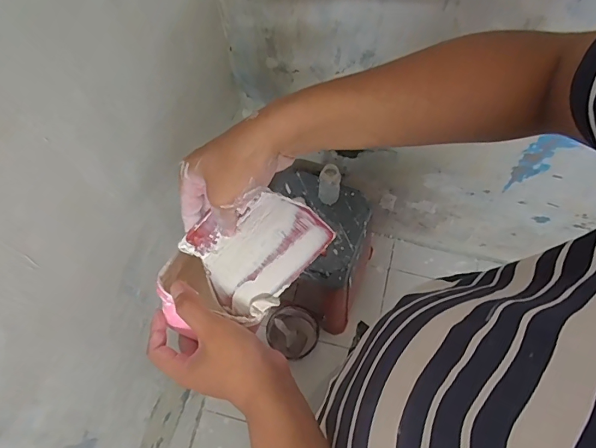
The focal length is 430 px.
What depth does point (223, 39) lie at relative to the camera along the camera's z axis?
87.5cm

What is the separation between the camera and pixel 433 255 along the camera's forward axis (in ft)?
4.989

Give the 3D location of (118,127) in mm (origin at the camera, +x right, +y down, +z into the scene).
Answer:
(-243, -130, 576)

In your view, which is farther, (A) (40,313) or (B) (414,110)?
(A) (40,313)

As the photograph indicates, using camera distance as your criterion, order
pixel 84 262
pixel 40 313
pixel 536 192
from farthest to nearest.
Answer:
pixel 536 192 > pixel 84 262 > pixel 40 313

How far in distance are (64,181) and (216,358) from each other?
0.283 meters

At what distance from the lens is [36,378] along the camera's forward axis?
52.7cm

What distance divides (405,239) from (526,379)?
132.1 cm

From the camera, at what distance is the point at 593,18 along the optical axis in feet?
2.161

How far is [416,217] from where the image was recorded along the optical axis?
4.469 ft

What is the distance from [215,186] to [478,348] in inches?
8.97

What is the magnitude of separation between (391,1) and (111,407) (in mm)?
834

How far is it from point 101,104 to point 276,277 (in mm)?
332

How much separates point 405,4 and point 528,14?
7.47 inches

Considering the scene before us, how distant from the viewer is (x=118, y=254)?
0.644 meters

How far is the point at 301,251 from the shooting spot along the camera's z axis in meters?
0.390

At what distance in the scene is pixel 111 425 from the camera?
75.0 cm

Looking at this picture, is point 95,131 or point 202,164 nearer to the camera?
point 202,164

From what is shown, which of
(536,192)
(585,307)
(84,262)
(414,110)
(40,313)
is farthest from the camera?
(536,192)

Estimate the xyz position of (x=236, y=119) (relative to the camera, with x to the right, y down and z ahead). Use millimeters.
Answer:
(-157, -264, 1076)

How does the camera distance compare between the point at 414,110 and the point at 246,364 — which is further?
the point at 246,364

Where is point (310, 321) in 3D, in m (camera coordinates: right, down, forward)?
(0.041, 0.308, 1.348)

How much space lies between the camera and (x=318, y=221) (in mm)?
387
